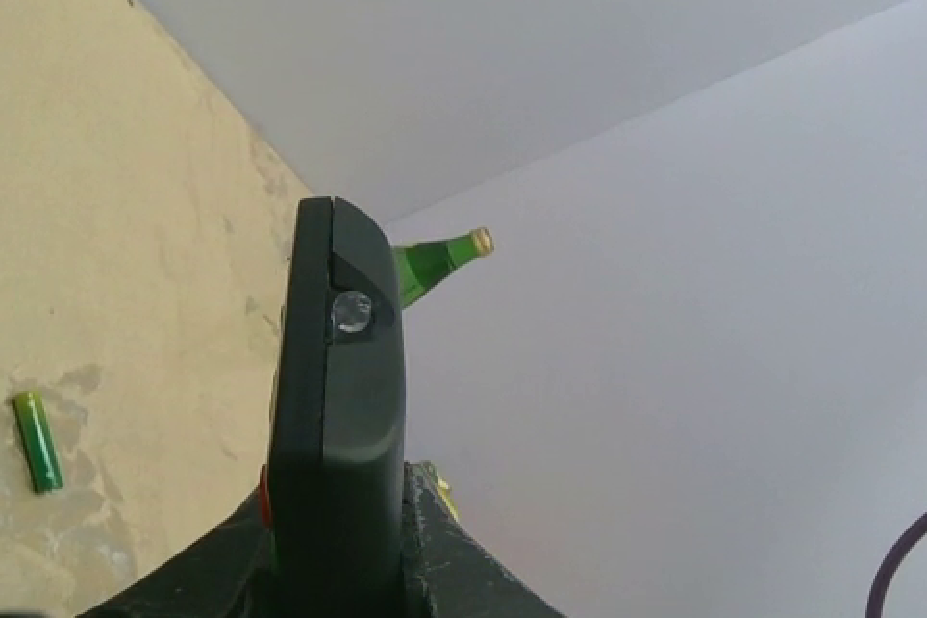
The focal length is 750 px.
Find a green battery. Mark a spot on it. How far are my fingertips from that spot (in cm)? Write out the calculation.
Where the fingertips would meet: at (355, 482), depth: about 14.8 cm
Green battery: at (27, 405), depth: about 31.1 cm
Ahead = object depth - fingertip depth = 31.1 - 14.8 = 16.3 cm
Right of the fingertips: about -14.6 cm
Down from the fingertips: about -0.5 cm
Total distance = sqrt(ahead^2 + right^2 + down^2) = sqrt(16.3^2 + (-14.6)^2 + (-0.5)^2) = 21.9 cm
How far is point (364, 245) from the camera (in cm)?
9.5
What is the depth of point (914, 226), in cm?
80.2
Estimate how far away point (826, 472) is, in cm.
76.5
